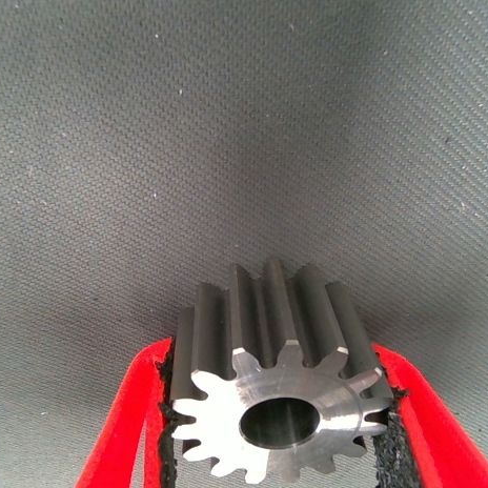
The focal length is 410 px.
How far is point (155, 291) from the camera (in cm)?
8.9
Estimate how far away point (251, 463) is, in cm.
7.9
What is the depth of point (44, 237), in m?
0.08
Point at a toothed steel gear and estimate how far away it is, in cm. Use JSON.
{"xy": [281, 386], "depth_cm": 7.0}
